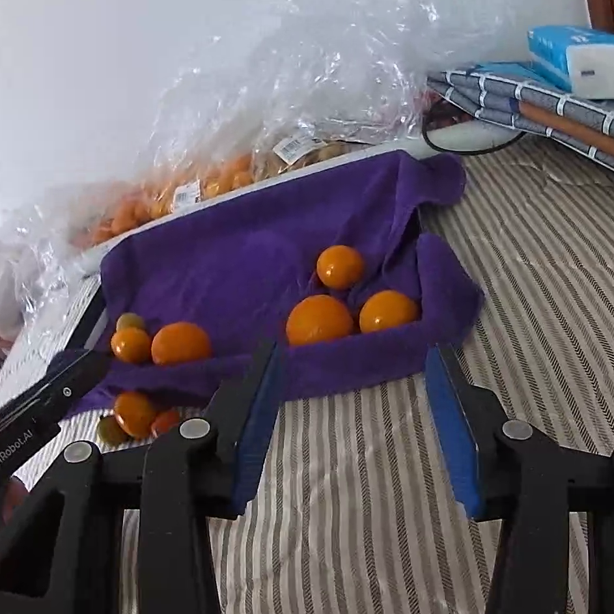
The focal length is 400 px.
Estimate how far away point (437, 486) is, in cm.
16.5
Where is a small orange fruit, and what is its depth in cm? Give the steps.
Position in the image: (387, 308)
Endpoints: (359, 315), (415, 302)
Span in the image = √((415 − 359)² + (315 − 302)²) = 57 px
True span ≈ 3.2 cm
Depth = focal length × true span / span in the image = 400 × 3.2 / 57 = 22.5 cm
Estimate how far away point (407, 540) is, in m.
0.148
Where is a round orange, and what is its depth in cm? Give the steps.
Position in the image: (318, 317)
Endpoints: (286, 324), (349, 312)
Span in the image = √((349 − 286)² + (324 − 312)²) = 64 px
True span ≈ 3.9 cm
Depth = focal length × true span / span in the image = 400 × 3.9 / 64 = 24.4 cm
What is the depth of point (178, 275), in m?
0.378
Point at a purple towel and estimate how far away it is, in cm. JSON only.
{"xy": [232, 267], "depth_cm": 35.6}
